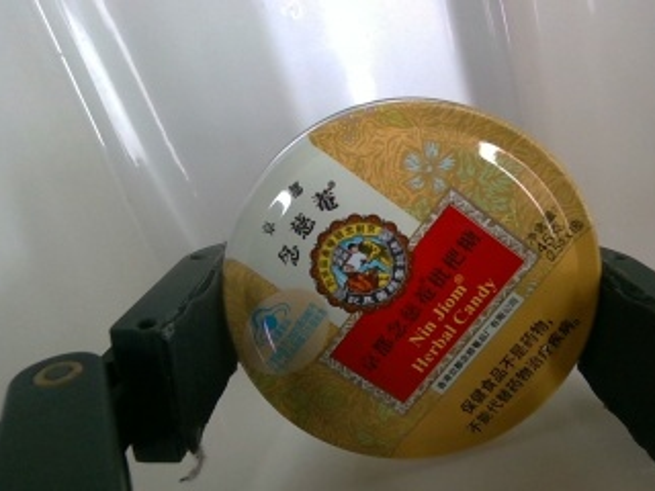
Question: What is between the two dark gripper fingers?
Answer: A tin of Nin Jiom candy

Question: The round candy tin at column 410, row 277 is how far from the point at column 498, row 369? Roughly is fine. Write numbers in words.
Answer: twenty-four millimetres

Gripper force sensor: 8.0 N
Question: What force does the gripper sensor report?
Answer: 8.0 N

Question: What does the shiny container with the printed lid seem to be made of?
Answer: Metal, probably tin

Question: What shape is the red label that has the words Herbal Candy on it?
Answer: The red label is a rectangle.

